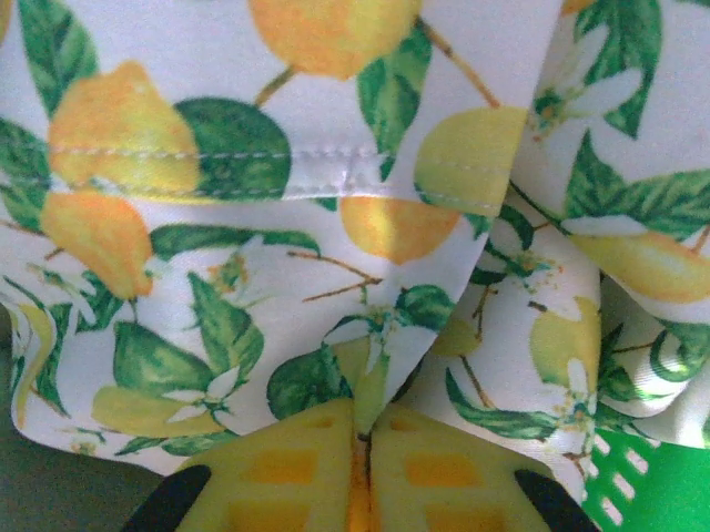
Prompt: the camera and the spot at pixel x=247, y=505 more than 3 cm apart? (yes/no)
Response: Yes.

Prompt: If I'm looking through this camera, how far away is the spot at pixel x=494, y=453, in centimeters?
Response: Roughly 6.7 cm.

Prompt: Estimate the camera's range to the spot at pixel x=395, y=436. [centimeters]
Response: Roughly 7.3 cm.

